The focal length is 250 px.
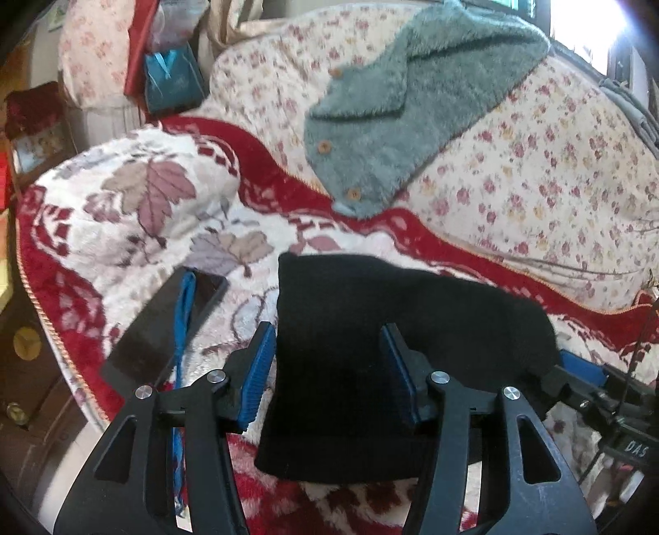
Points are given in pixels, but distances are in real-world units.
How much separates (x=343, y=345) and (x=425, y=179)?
375 millimetres

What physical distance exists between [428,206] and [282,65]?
50.2 cm

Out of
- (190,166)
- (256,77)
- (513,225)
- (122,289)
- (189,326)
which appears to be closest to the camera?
(189,326)

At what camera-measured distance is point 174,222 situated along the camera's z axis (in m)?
0.317

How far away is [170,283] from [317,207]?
0.289m

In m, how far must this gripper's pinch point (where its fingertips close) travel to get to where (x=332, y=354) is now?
0.042

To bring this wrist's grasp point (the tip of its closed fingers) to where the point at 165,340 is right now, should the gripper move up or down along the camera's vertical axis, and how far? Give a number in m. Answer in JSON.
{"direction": "down", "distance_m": 0.028}

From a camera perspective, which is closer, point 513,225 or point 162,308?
point 162,308

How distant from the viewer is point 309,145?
1.524ft

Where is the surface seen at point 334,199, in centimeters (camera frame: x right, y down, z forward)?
(1.6, -13.6, 47.8)

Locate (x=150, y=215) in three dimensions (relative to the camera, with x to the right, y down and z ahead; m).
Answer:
(-0.241, -0.075, 0.283)

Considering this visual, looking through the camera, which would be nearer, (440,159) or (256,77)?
(440,159)

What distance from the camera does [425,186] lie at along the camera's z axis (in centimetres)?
42.4

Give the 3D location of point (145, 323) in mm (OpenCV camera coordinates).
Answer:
(-177, 52, 199)

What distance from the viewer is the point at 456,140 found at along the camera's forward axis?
1.310 ft

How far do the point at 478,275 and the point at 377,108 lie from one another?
1.137 ft

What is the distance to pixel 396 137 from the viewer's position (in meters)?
0.405

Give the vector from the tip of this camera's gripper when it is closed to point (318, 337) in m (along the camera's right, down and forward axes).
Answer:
(-0.005, 0.012, 0.042)

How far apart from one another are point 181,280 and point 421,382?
0.250 metres

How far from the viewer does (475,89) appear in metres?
0.342

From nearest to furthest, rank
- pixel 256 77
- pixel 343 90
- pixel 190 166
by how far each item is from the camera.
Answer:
pixel 190 166
pixel 343 90
pixel 256 77

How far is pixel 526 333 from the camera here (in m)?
0.167

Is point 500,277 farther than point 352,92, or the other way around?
point 352,92

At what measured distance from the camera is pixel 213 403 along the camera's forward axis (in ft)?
0.214

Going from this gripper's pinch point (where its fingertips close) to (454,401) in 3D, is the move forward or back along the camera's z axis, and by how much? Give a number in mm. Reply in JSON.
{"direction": "back", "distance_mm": 67}

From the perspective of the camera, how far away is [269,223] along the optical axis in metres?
0.381

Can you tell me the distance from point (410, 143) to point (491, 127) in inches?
7.50
